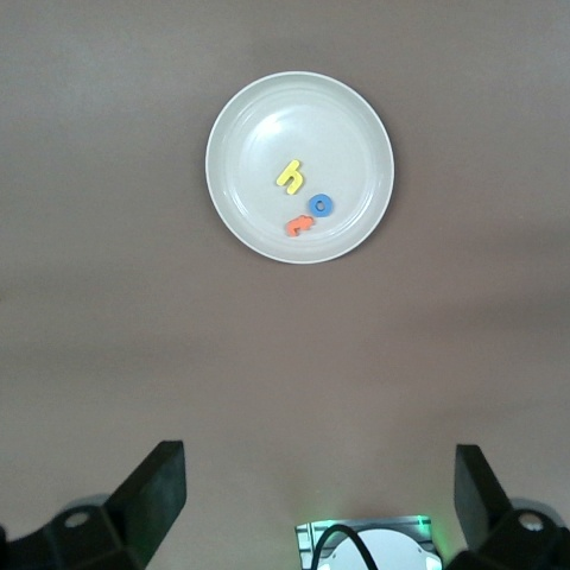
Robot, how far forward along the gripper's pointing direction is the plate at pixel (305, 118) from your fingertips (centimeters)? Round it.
35 cm
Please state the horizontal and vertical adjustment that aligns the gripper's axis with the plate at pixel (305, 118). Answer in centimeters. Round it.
left by 4 cm and up by 20 cm
